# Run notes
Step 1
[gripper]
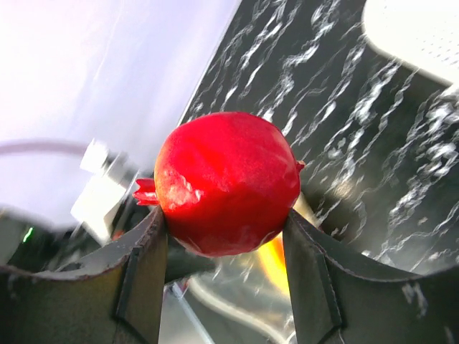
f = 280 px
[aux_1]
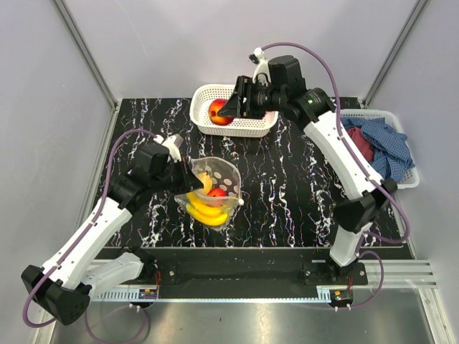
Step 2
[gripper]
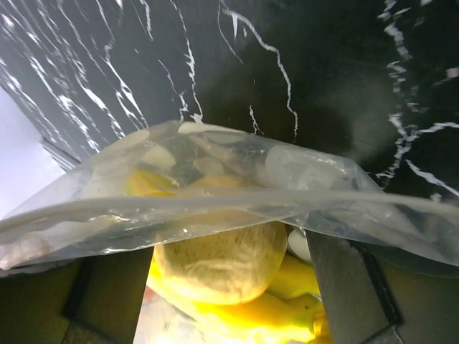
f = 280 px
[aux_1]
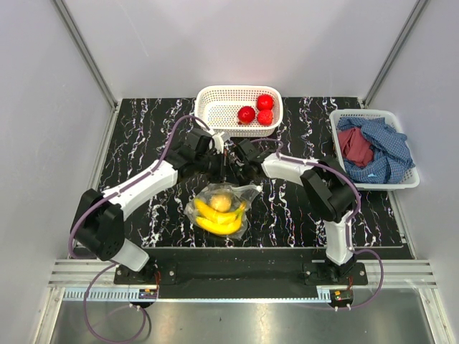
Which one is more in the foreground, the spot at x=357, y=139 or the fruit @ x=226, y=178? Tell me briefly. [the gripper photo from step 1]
Looks like the fruit @ x=226, y=178.
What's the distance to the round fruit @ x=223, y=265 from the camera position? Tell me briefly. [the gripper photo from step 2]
0.129 metres from the camera.
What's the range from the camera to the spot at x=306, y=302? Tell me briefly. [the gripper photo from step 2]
Close to 0.153 metres.
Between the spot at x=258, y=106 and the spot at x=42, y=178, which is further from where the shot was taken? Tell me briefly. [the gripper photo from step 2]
The farther one is the spot at x=42, y=178.
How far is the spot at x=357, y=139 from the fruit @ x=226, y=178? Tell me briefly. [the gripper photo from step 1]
About 0.404 metres.
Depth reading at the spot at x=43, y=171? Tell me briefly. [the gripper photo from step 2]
Looks like 0.618 metres.
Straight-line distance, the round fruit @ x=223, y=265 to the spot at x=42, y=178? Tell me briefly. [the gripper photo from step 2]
I'd say 0.648 metres.
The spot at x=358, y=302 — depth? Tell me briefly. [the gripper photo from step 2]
It's 0.086 metres away.
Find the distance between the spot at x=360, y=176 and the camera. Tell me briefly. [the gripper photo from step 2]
Maybe 0.113 metres.
